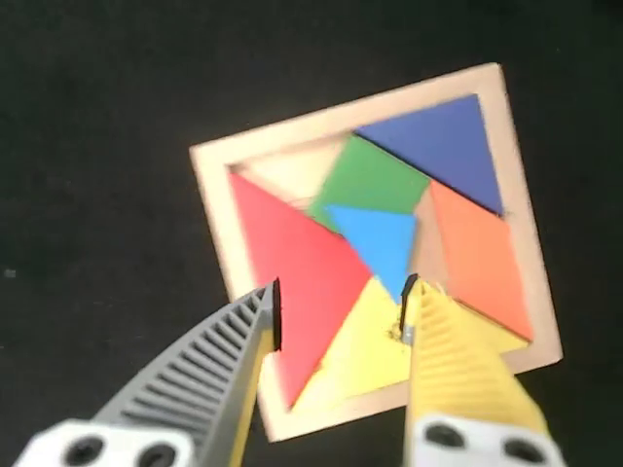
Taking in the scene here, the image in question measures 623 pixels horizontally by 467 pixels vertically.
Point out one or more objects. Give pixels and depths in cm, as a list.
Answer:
- tray (206, 186): 17.0 cm

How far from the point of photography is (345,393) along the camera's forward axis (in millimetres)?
181

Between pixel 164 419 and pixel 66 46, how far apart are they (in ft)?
0.50

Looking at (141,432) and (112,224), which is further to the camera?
(112,224)

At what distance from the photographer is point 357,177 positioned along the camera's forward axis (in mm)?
172

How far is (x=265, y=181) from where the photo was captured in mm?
174

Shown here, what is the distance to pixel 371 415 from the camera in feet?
0.60

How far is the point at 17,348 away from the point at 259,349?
126 millimetres

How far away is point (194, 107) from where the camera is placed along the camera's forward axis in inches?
6.79

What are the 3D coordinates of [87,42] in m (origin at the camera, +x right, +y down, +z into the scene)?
(-0.082, -0.071, 0.170)

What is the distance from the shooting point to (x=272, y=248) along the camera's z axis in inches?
6.81

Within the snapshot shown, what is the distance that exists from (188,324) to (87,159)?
76 millimetres

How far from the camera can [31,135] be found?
172mm

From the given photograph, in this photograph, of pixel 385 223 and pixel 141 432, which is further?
pixel 385 223

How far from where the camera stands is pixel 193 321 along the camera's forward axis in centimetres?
17.9

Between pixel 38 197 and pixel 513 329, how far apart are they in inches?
7.68

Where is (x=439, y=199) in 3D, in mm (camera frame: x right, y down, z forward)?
(54, -11, 173)
